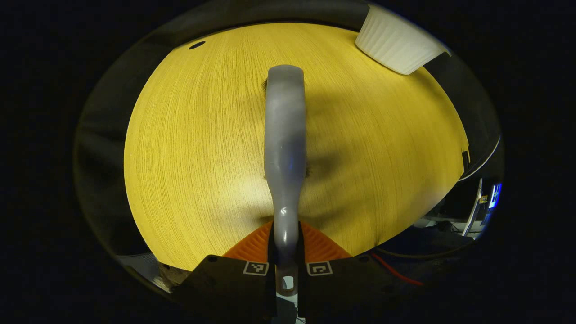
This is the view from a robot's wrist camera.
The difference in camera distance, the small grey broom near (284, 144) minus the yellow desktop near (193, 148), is -4.0 cm.
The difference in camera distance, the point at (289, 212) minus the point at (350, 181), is -5.2 cm.
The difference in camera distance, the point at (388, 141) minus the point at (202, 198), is 3.0 cm.
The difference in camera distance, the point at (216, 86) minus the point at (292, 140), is 5.1 cm.
